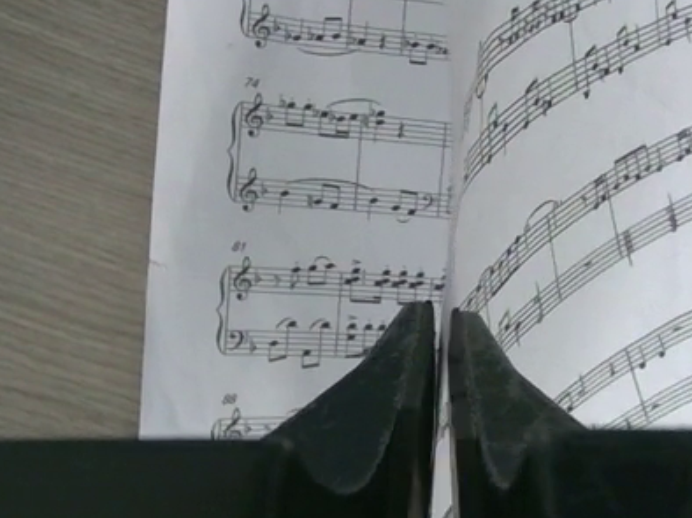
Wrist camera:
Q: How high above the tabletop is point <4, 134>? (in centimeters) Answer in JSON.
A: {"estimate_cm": 0.0}
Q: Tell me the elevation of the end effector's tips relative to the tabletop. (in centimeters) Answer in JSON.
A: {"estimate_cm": 7.1}
